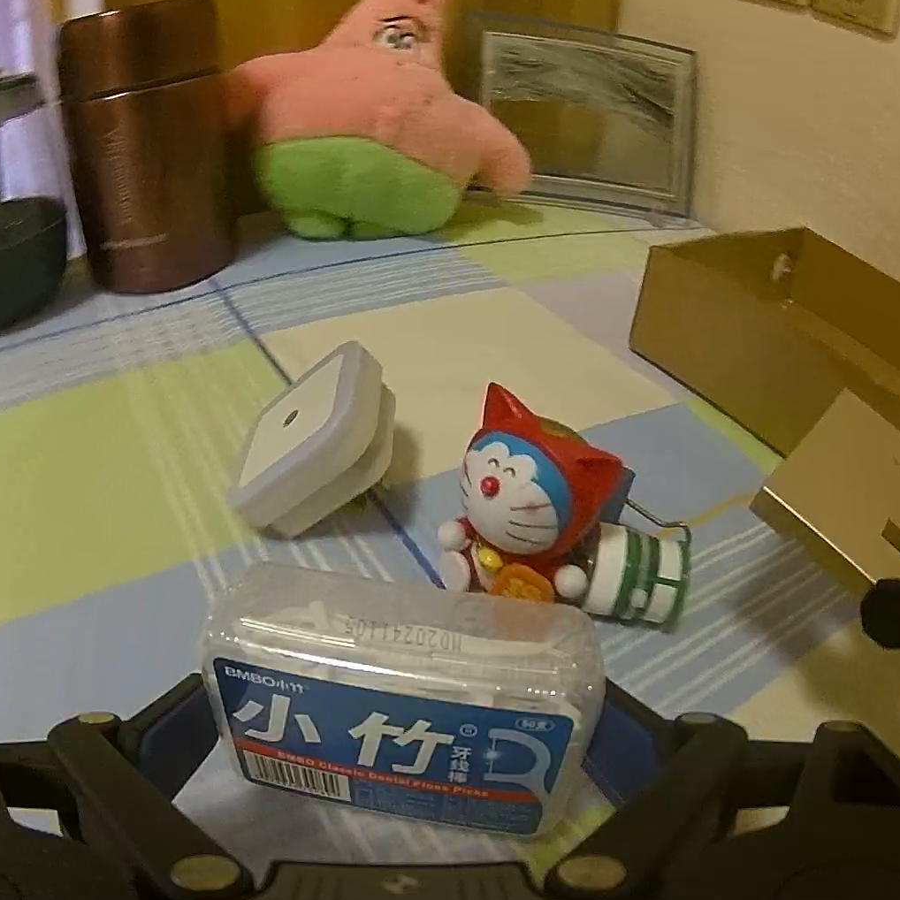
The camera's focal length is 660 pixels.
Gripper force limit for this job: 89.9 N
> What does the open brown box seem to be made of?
It seems to be made of cardboard.
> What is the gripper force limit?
The gripper force limit is 89.9 N.
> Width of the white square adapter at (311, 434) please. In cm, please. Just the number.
7.0
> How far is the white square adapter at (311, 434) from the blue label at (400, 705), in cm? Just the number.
11.5
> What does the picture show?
A gripper is at a box of dental floss picks on a checked cloth, with a cat-eared figurine, a white square object, a plush toy, a metallic brown flask and an open box beyond.
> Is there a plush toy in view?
Yes, at the back.
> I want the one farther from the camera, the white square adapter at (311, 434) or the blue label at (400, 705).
white square adapter
